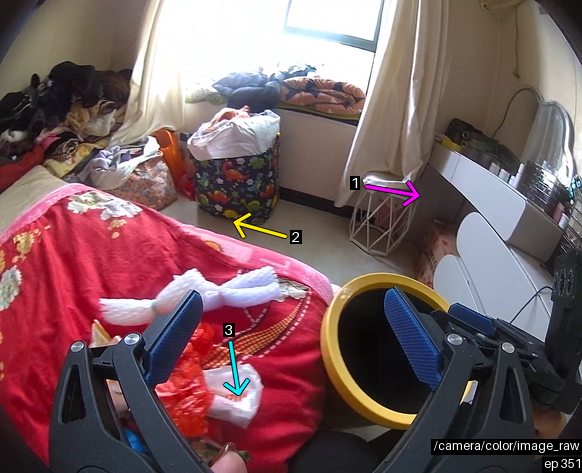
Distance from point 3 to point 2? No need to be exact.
Roughly 120 cm in a straight line.
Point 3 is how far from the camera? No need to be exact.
Point 3 sits about 16 cm away.
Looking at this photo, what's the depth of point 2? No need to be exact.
About 131 cm from the camera.
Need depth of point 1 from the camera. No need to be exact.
I'd say 107 cm.
